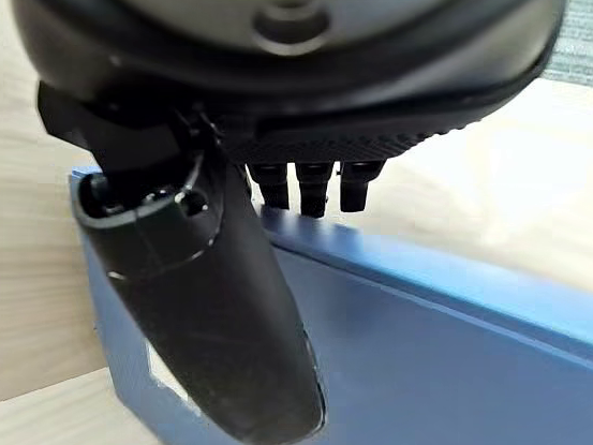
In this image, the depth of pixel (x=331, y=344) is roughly 104 mm.
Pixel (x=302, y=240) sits 102 mm from the camera.
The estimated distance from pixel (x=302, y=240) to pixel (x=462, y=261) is 50 mm.
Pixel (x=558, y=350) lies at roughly 75 mm from the camera.
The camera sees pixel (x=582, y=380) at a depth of 74 mm.
